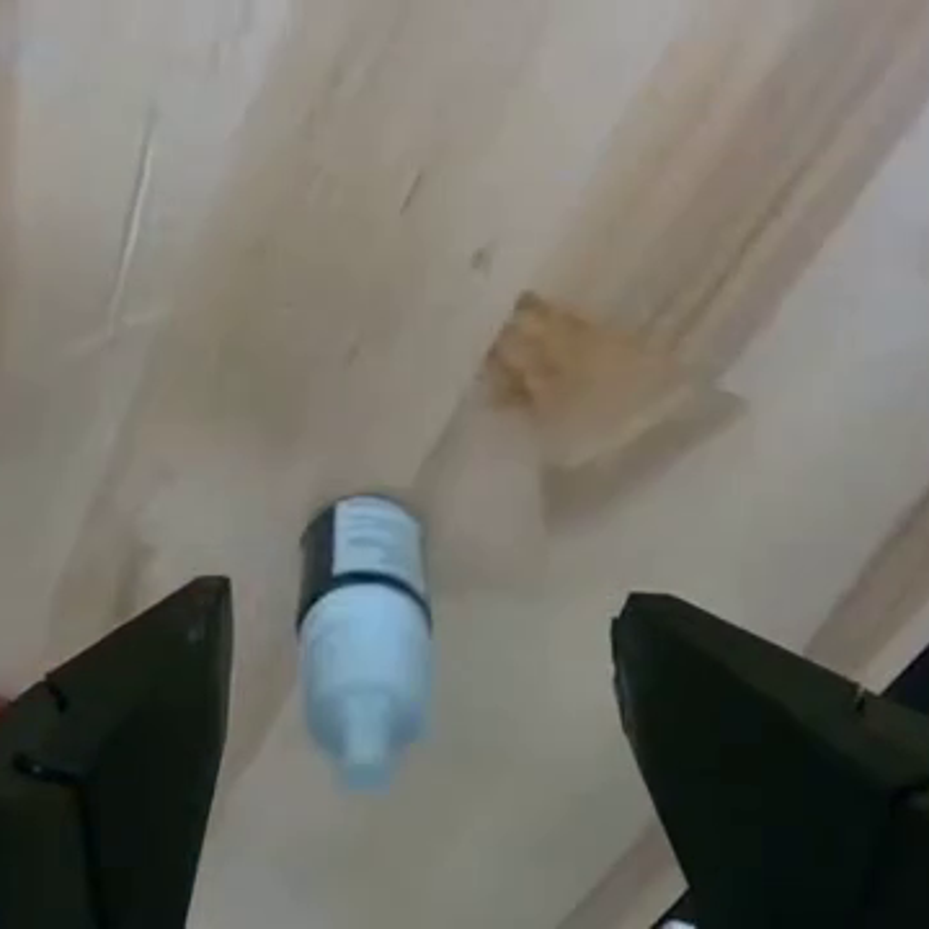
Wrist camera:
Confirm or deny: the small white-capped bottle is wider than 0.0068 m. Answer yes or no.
yes

